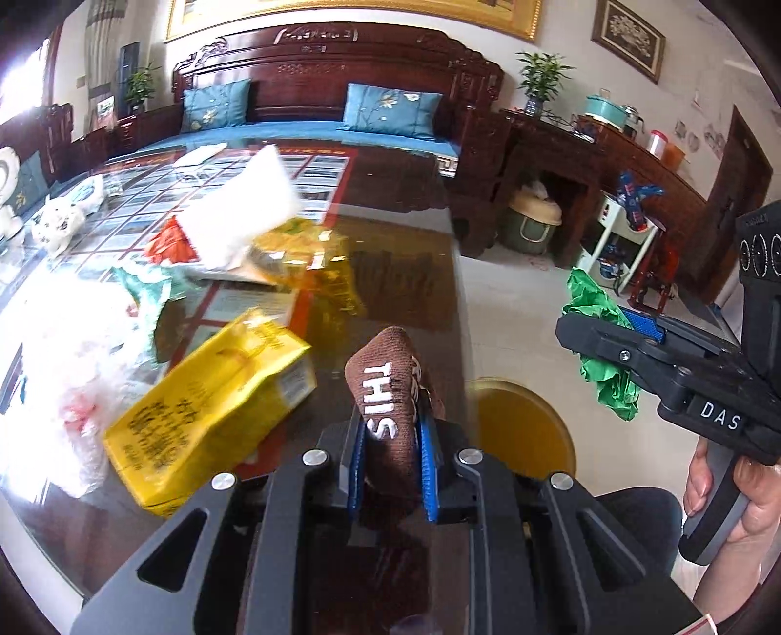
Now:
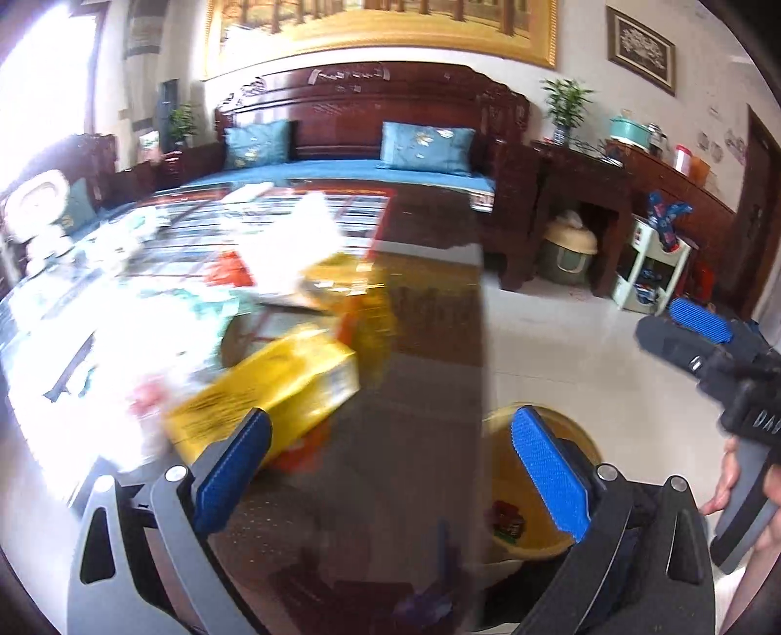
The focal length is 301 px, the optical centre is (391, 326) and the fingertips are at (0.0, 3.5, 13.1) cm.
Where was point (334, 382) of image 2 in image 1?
[288, 382]
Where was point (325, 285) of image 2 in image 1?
[278, 255]
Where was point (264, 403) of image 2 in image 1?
[209, 416]
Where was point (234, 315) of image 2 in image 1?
[166, 301]
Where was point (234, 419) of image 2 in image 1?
[177, 438]
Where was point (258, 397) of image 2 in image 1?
[203, 407]
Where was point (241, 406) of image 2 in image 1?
[184, 419]
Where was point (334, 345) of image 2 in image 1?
[287, 334]
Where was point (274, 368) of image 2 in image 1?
[219, 367]
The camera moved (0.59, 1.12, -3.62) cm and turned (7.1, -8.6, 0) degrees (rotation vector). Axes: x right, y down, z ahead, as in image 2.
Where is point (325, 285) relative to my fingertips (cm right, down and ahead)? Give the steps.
Same point in image 1: (278, 255)
Lens distortion: too large to triangulate
Depth ≈ 25.1 cm
Right of the camera = (x - centre x) · depth / focal length = (325 - 391) · 25.1 / 301 = -5.5 cm
Down from the camera = (y - centre y) · depth / focal length = (285 - 326) · 25.1 / 301 = -3.4 cm
From the fingertips = (right, down, depth) - fingertips = (-5.5, -3.4, 25.1) - (0.0, 3.5, 13.1) = (-5.5, -6.9, 12.0) cm
Between the fingers? no
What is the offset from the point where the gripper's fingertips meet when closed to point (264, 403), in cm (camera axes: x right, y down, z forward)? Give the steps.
Same point in image 1: (209, 416)
Lens distortion: too large to triangulate
Depth ≈ 16.1 cm
Right of the camera ≈ -7.5 cm
Down from the camera ≈ 4.5 cm
From the fingertips = (right, down, depth) - fingertips = (-7.5, 4.5, 16.1) - (0.0, 3.5, 13.1) = (-7.5, 1.0, 3.0) cm
Between the fingers? no
